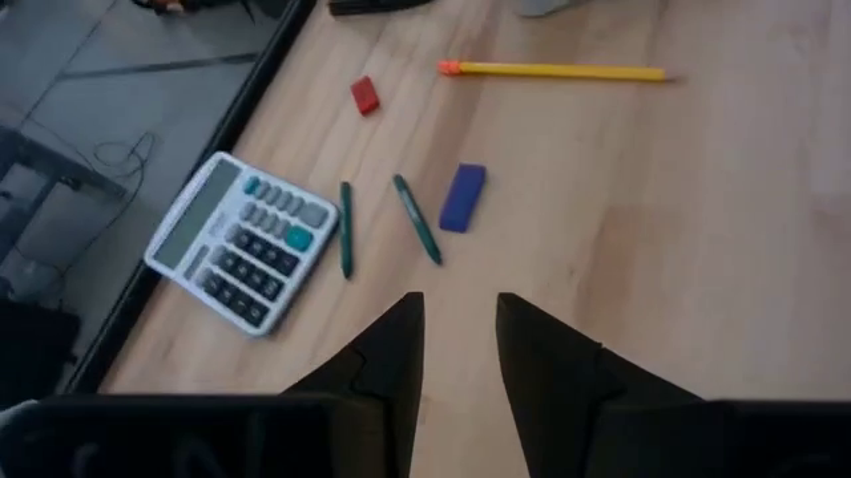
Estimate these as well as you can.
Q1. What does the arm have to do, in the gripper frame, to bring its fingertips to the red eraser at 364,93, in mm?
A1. Measured from the fingertips in the gripper's frame, the red eraser at 364,93 lies 70 mm to the left, 50 mm up and 322 mm forward.

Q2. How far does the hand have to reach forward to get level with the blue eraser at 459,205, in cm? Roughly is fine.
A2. 19 cm ahead.

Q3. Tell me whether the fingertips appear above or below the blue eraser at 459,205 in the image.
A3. In the image, the fingertips are below the blue eraser at 459,205.

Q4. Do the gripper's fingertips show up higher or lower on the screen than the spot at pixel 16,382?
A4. The gripper's fingertips are higher in the picture.

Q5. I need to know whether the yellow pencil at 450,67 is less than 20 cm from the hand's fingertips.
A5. no

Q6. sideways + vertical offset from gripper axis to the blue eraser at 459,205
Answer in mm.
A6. It's 10 mm to the right and 22 mm down in the gripper's frame.

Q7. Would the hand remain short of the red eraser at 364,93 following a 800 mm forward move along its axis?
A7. no

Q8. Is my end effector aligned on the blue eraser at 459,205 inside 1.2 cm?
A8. no

